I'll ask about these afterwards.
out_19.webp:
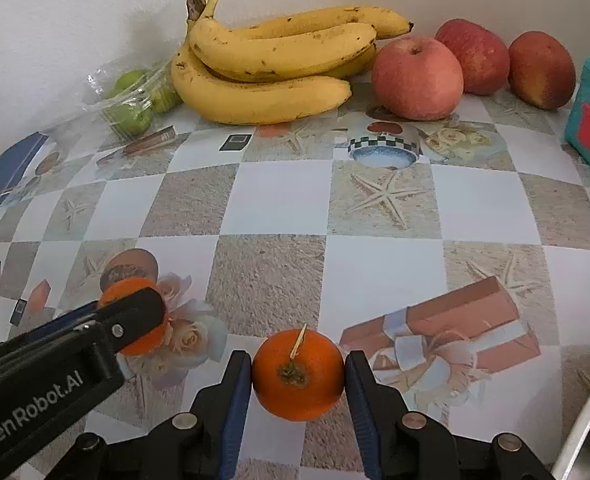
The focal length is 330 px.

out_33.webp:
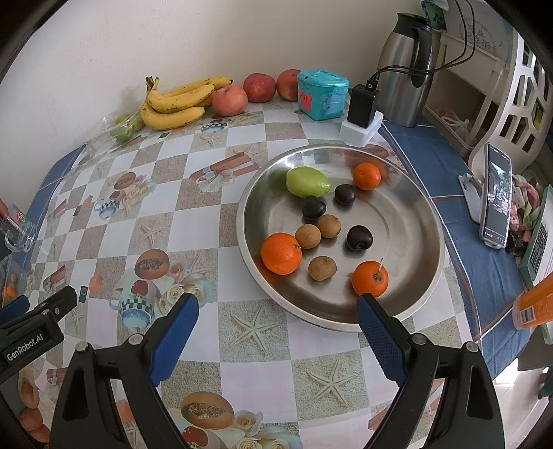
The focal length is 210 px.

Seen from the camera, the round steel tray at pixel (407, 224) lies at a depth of 0.231 m.
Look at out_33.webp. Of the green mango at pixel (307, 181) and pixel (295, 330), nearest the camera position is pixel (295, 330).
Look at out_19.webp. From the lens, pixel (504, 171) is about 0.192 m away.
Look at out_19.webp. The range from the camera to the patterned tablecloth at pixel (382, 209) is 0.190 m.
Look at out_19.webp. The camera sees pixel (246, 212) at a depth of 0.207 m.
